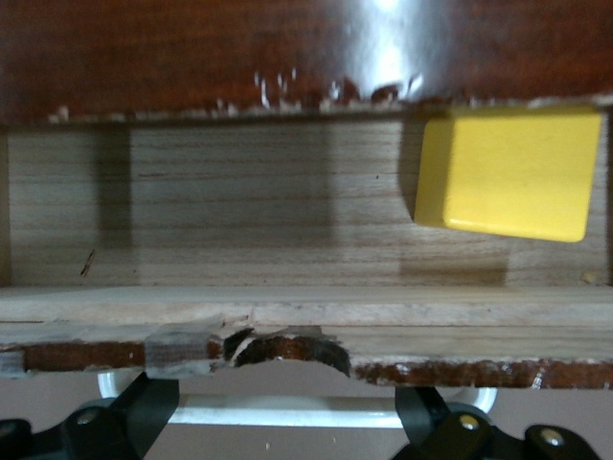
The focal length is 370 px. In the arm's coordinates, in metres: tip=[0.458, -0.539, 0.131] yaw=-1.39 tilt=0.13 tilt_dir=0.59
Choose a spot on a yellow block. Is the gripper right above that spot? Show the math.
Yellow block: pixel (505, 172)
Spot straight below the gripper: (291, 360)
Offset right in the picture ≈ 0.088 m
Offset up in the picture ≈ 0.083 m
Picture right, in the arm's axes = (cos(yaw), sin(yaw)) = (cos(-1.39), sin(-1.39)) = (0.180, -0.984)
Picture up, in the arm's axes = (-sin(yaw), cos(yaw)) = (0.984, 0.180)
Move = offset right × picture right + offset up × picture up = 0.088 × (0.180, -0.984) + 0.083 × (0.984, 0.180) = (0.098, -0.072) m
Target = tip + move = (0.458, -0.539) + (0.098, -0.072) = (0.556, -0.611) m
Distance to move = √(0.098² + (-0.072)²) = 0.122 m
Lined up (within 0.02 m)? 0.122 ≥ 0.02, so no
